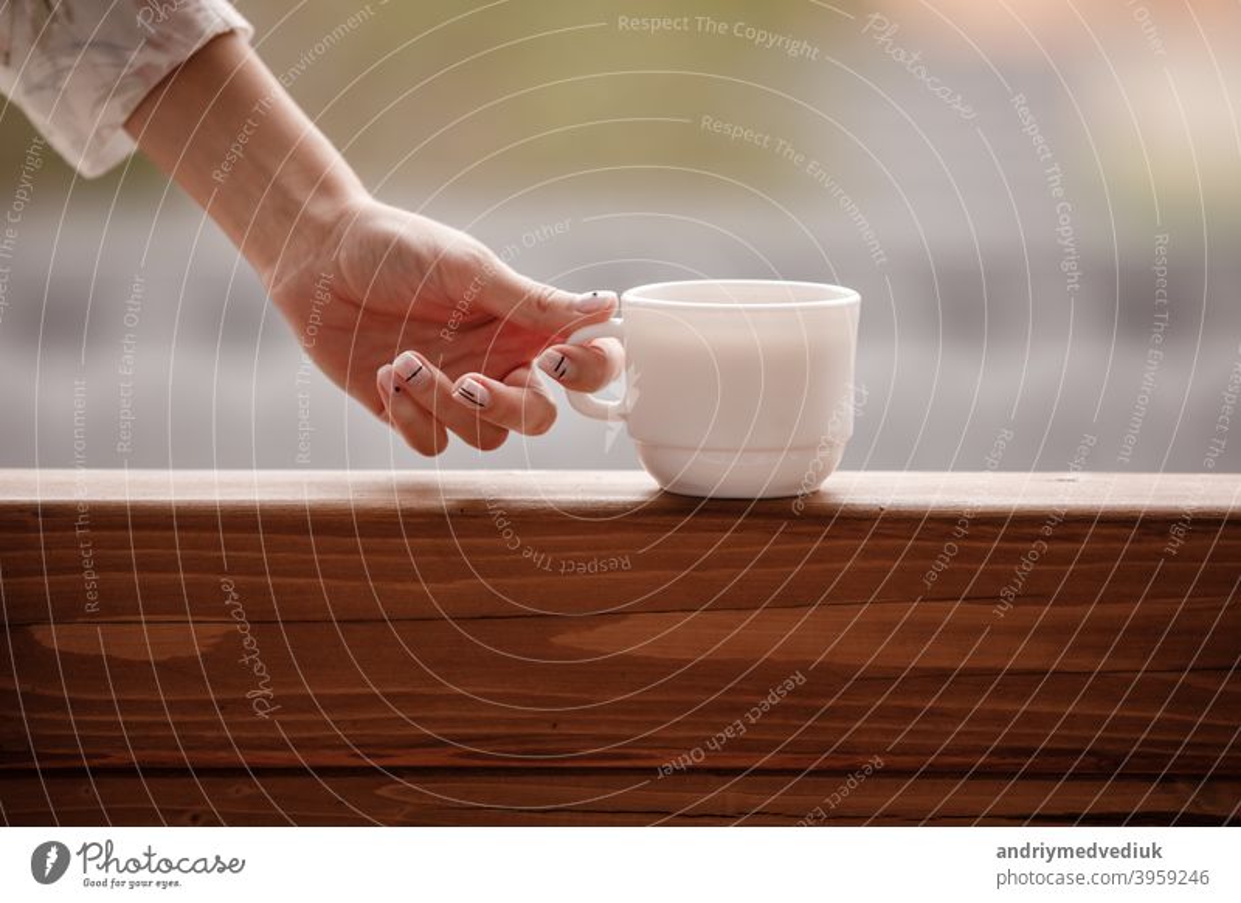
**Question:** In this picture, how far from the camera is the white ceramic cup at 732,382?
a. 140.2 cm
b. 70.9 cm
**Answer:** b

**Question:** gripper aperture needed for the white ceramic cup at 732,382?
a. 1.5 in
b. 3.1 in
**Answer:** b

